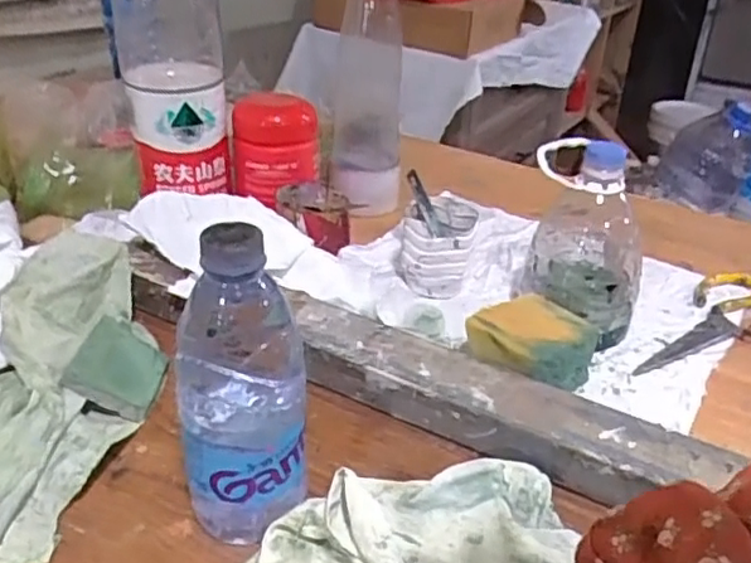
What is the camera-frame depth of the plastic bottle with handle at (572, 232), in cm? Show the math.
Edge pixels: (627, 150), (597, 351)
Real size across the line of sight ≈ 17.5 cm
Size in pixels = √((627 - 597)² + (351 - 150)²) = 203 px
Focal length ≈ 730 px
Depth = focal length × real size / size in pixels = 730 × 17.5 / 203 = 62.9 cm
